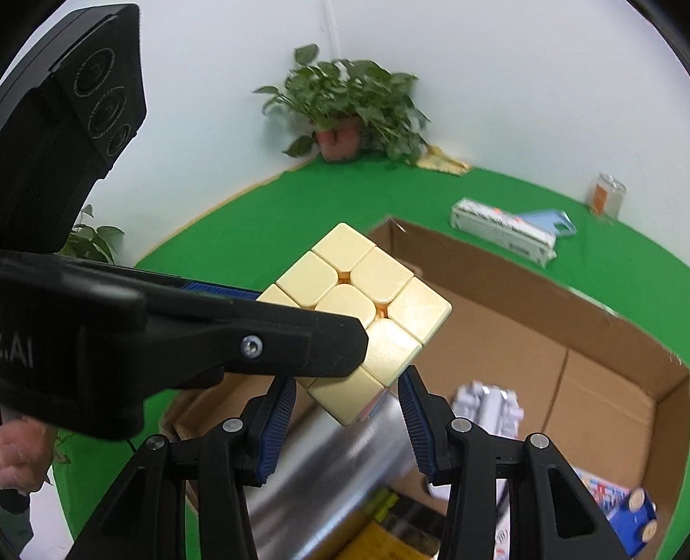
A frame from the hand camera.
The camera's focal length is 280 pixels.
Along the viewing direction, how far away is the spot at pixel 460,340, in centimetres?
~28 cm
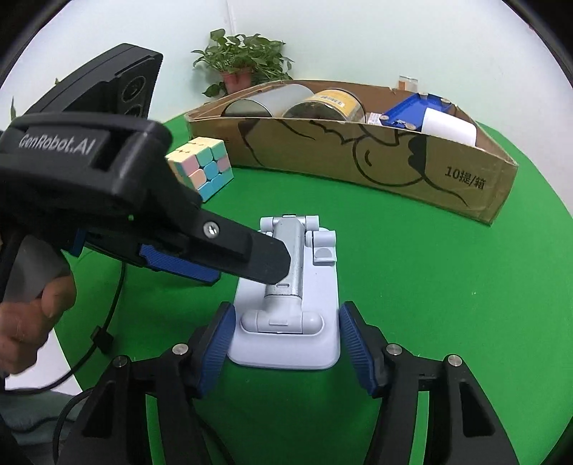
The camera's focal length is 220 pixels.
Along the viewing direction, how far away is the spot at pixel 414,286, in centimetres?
~12 cm
